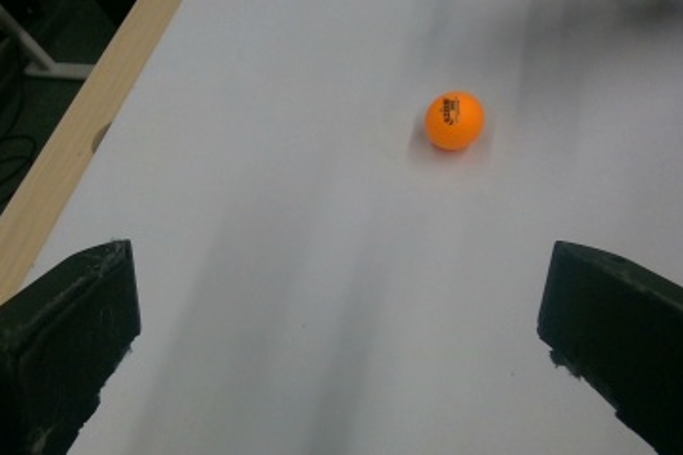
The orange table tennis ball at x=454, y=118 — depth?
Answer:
279 mm
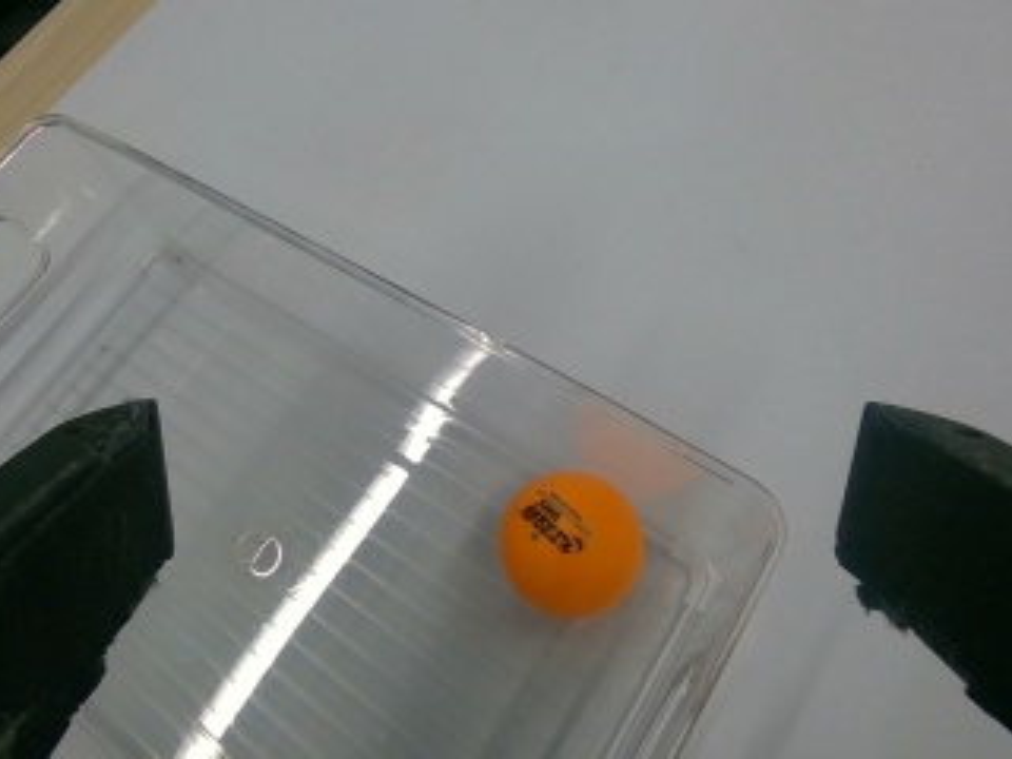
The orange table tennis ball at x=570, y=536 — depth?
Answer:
180 mm
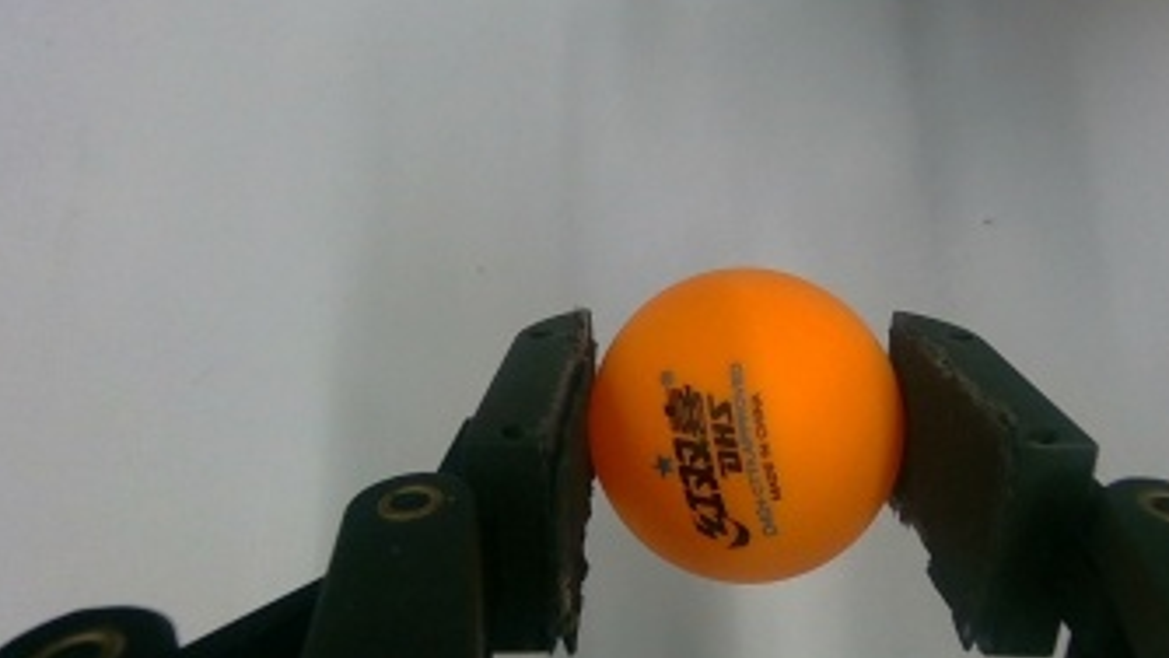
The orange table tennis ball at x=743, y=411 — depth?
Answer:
74 mm
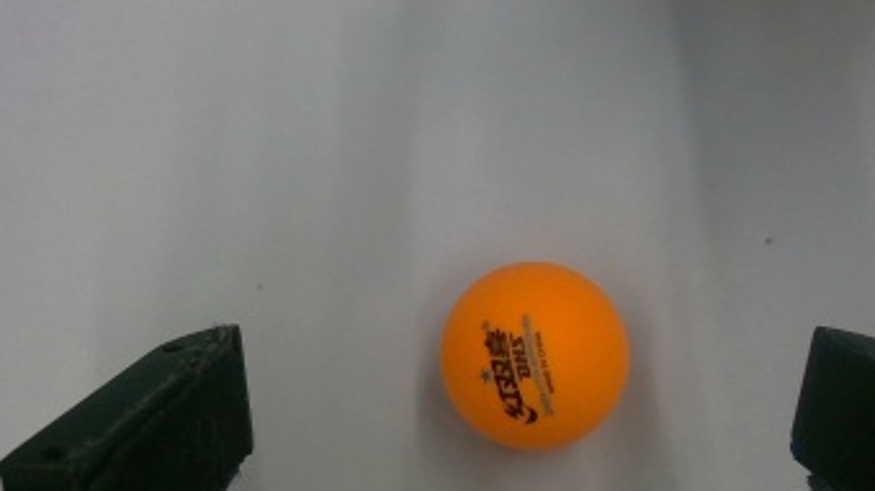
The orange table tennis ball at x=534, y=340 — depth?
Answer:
106 mm
